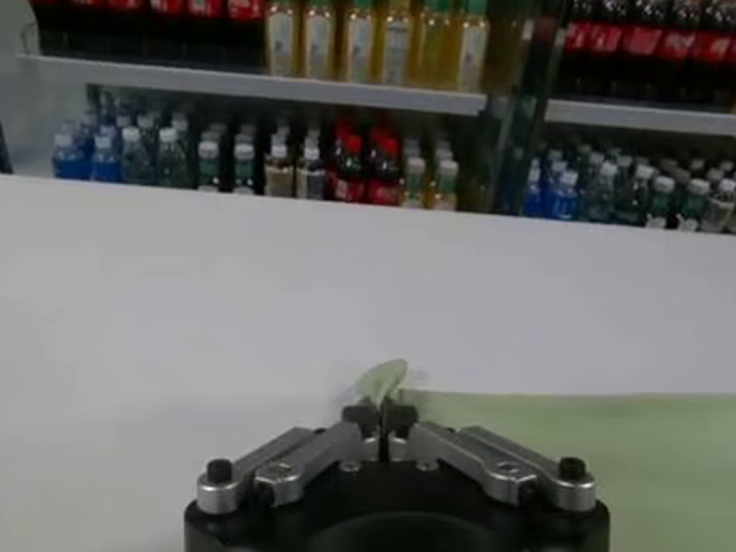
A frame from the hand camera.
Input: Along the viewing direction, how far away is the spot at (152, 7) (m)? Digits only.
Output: 0.959
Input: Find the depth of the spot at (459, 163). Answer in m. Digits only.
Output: 1.225
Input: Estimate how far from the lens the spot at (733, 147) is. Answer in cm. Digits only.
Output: 135.6
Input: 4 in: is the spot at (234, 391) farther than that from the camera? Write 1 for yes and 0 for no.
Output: 1
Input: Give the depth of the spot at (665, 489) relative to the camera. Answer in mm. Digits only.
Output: 246
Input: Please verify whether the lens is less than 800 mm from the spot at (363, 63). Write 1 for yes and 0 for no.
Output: 0
